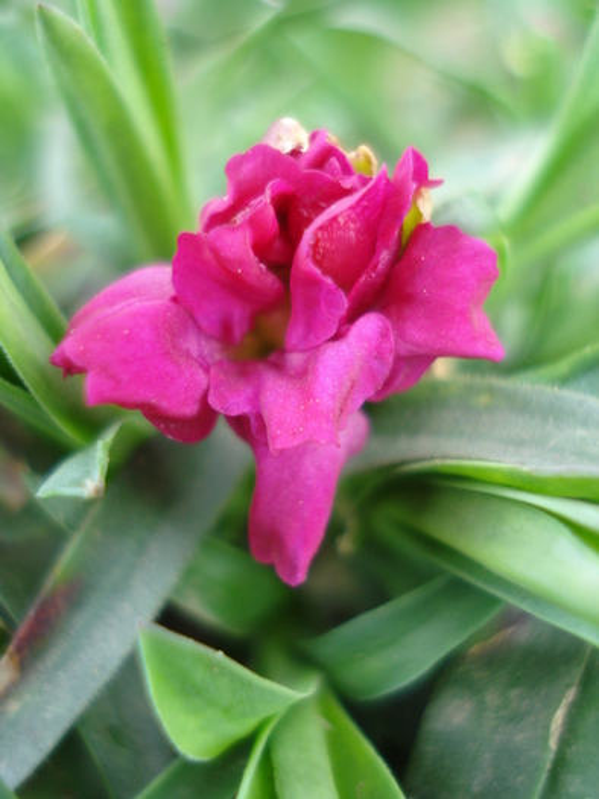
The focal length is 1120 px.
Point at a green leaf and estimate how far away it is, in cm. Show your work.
Position in the image: (111, 134)
Edge pixels: (44, 6), (169, 259)
Size in pixels = √((169 - 44)² + (259 - 6)²) = 282 px
Physical size ≈ 3.0 cm
Depth = focal length · physical size / size in pixels = 1120 · 3.0 / 282 = 11.9 cm
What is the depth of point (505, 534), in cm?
10.2
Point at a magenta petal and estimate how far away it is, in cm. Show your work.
Position in the image: (307, 385)
Edge pixels: (222, 413), (392, 353)
Size in pixels = √((392 - 222)² + (413 - 353)²) = 180 px
Physical size ≈ 1.6 cm
Depth = focal length · physical size / size in pixels = 1120 · 1.6 / 180 = 10.0 cm
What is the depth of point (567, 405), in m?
0.108
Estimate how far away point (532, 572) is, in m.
0.097
